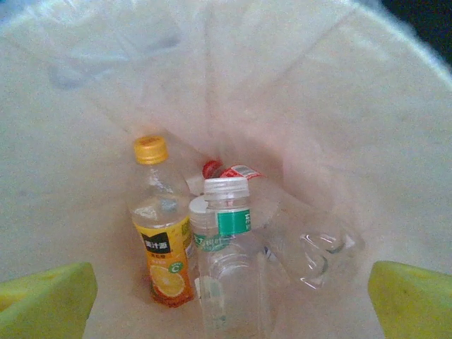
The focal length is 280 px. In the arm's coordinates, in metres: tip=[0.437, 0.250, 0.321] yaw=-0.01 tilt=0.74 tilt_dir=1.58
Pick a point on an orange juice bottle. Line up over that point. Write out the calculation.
Orange juice bottle: at (161, 241)
Spot straight below the gripper: (234, 261)
Offset right in the image ≈ -0.075 m
Offset up in the image ≈ 0.018 m
Image right, in the arm's axes = (cos(yaw), sin(yaw)) = (cos(-0.01), sin(-0.01)) = (1.000, -0.010)
Image up, in the arm's axes = (-sin(yaw), cos(yaw)) = (0.010, 1.000)
Move = offset right × image right + offset up × image up = -0.075 × (1.000, -0.010) + 0.018 × (0.010, 1.000) = (-0.075, 0.019) m
Goal = tip + move = (0.437, 0.250) + (-0.075, 0.019) = (0.362, 0.269) m
Length of the move = √((-0.075)² + 0.019²) = 0.077 m
Already lined up (within 0.02 m)? 0.077 ≥ 0.02, so no
